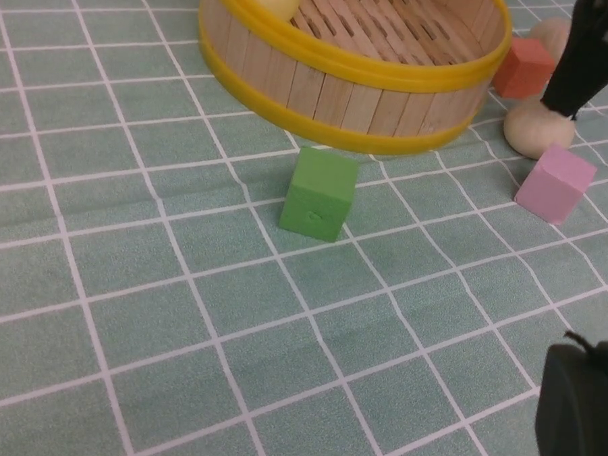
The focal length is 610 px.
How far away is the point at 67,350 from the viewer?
26.4 centimetres

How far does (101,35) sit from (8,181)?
144 mm

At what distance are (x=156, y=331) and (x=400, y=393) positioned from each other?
0.378 ft

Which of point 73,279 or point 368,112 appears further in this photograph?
point 368,112

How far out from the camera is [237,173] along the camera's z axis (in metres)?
0.36

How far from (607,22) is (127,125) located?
10.87 inches

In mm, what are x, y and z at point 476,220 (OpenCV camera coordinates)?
(108, -4, 375)

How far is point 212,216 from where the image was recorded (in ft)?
1.09

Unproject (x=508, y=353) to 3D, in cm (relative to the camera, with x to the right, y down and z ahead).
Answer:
(10.6, 6.6, 31.1)

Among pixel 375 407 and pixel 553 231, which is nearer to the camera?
pixel 375 407

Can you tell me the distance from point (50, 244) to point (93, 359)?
0.217ft

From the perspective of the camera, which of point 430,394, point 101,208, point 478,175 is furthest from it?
point 478,175

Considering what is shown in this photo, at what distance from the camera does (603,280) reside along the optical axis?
1.195 feet

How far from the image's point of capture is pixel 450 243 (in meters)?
0.36

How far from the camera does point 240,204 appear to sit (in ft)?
1.12

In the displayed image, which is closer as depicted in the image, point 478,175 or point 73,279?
point 73,279

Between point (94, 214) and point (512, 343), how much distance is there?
0.23m

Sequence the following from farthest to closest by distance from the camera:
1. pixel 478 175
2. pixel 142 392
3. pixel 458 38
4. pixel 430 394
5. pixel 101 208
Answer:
pixel 458 38 → pixel 478 175 → pixel 101 208 → pixel 430 394 → pixel 142 392

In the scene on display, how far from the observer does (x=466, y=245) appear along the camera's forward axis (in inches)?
14.11

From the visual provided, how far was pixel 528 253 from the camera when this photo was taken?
1.199 ft

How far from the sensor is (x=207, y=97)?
1.311 feet

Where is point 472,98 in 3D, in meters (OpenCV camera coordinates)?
(0.112, -0.087, 0.401)

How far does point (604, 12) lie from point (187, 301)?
0.888 feet
